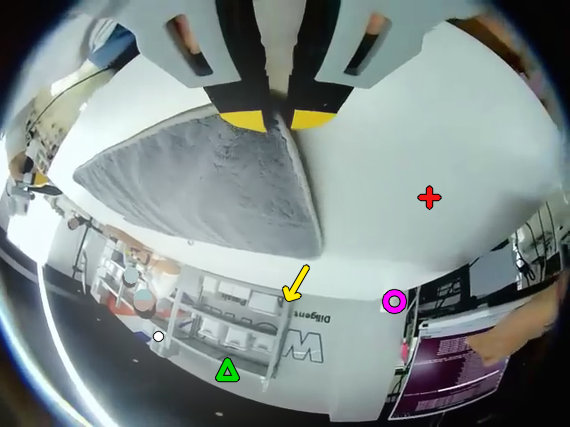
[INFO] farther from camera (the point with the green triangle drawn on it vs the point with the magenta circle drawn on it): the point with the green triangle drawn on it
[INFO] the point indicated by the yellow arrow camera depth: 2161 millimeters
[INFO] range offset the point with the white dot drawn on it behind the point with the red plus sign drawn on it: 1864 millimeters
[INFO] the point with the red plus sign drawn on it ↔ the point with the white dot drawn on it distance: 3396 millimeters
